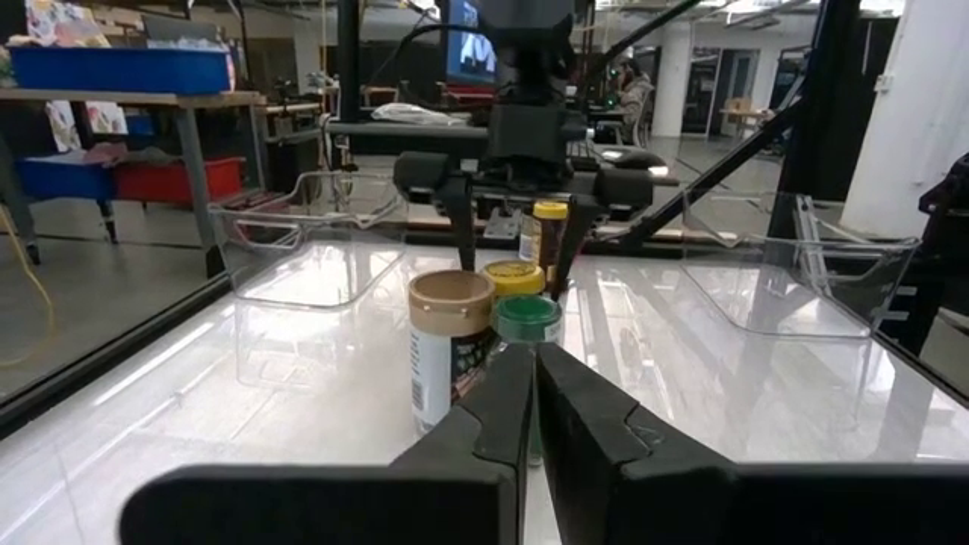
1. What would the camera-frame (x right, y down, z forward) coordinates of the tan-lidded jar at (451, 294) be, in centimeters, if you shifted the origin to the gripper's fingertips?
(-3.4, -0.9, 20.7)
